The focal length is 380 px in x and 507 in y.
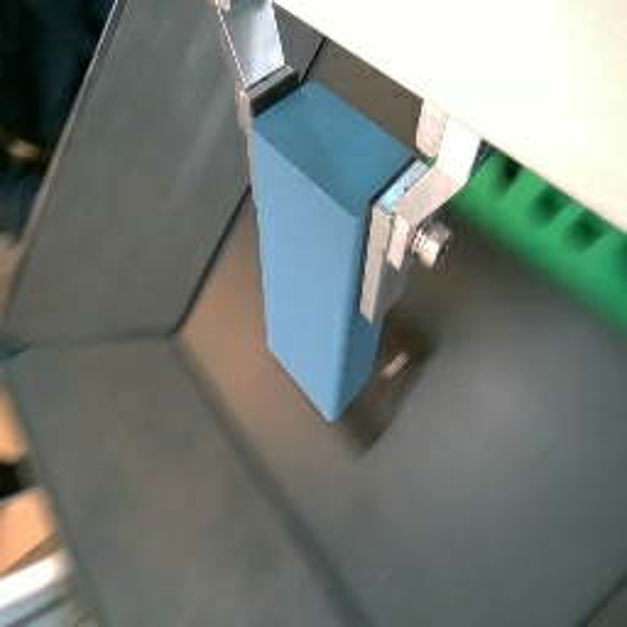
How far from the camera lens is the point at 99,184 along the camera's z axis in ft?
1.603

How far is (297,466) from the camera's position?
1.520ft

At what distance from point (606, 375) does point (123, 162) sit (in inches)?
21.71

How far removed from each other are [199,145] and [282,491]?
1.130 feet

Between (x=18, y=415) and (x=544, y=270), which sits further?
(x=18, y=415)

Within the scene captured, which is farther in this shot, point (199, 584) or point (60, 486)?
point (60, 486)

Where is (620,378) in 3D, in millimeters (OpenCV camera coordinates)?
(272, 42, 328)

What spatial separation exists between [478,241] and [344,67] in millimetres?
229

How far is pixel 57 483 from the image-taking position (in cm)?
45.2

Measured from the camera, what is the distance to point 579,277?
304 mm

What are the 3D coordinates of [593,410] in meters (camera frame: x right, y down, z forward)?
(0.254, 0.064, 0.334)

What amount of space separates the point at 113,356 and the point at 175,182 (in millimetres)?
207

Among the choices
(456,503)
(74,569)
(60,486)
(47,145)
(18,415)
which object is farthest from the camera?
(47,145)

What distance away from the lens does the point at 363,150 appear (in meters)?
0.120

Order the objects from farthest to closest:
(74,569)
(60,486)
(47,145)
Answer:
1. (47,145)
2. (60,486)
3. (74,569)

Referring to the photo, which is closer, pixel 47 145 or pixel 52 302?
pixel 52 302

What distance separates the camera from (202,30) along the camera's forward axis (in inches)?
17.89

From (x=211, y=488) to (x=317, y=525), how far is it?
0.132 m

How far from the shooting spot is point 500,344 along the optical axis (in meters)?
0.371

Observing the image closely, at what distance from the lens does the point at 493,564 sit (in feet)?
1.188

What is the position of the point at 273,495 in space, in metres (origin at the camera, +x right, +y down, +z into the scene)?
(-0.041, 0.170, 0.473)

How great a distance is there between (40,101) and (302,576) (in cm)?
76.4

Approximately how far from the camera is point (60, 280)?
0.519 meters
